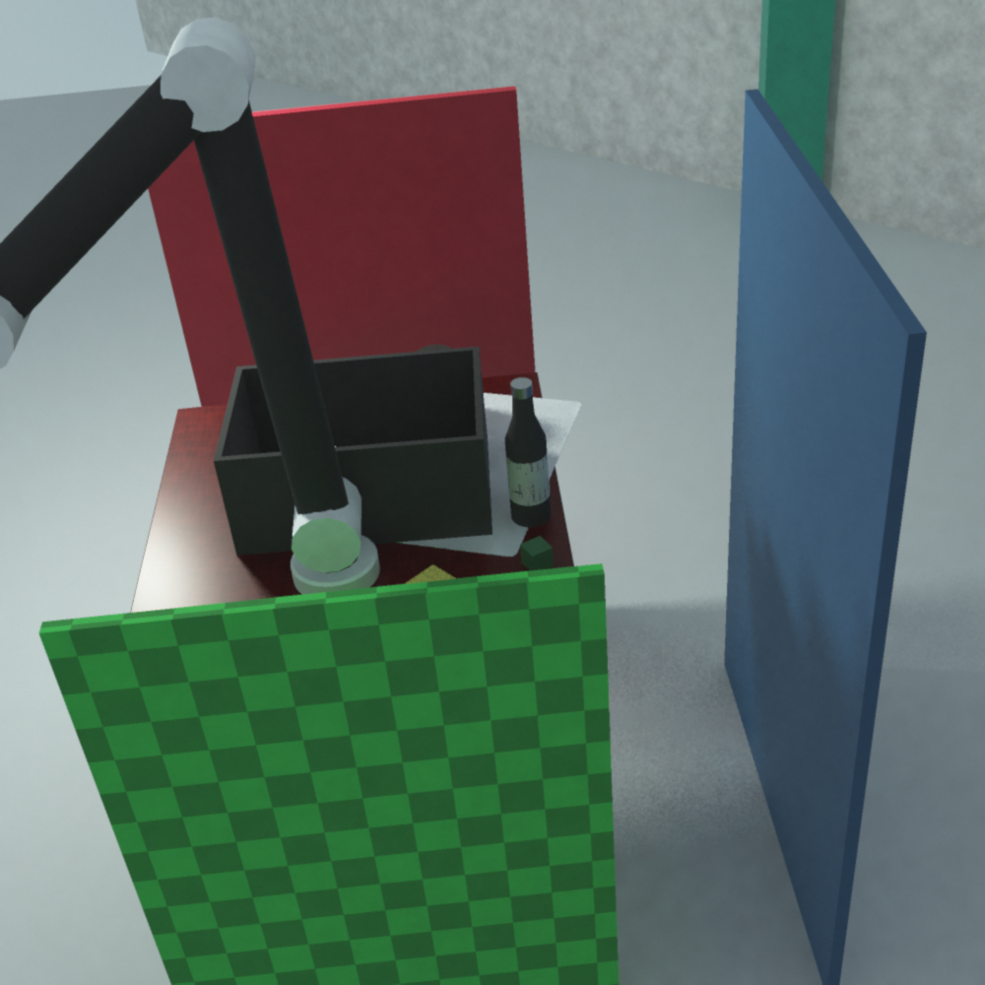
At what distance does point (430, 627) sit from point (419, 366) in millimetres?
624

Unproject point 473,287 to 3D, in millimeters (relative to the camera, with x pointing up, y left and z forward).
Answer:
(381, 36, 2440)

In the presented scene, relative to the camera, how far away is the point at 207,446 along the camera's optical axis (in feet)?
7.180

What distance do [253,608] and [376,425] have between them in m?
0.655

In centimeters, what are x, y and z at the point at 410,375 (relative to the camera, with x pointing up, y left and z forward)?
(18.3, 12.9, 206.1)

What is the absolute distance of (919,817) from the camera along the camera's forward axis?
2.405 metres

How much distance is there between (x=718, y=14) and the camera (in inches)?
172.26

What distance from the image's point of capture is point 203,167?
4.930ft

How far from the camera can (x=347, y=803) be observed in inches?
67.25

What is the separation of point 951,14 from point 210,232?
2.585m

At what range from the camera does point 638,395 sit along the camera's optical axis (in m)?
3.636

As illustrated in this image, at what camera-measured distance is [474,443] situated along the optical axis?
72.42 inches

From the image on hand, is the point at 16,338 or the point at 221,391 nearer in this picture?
the point at 16,338

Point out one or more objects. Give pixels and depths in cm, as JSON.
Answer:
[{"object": "block", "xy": [537, 555], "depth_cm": 183.9}]

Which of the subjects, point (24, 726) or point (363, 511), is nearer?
point (363, 511)

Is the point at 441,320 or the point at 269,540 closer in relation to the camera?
the point at 269,540

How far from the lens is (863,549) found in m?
1.662

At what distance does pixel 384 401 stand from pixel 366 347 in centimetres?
43.7
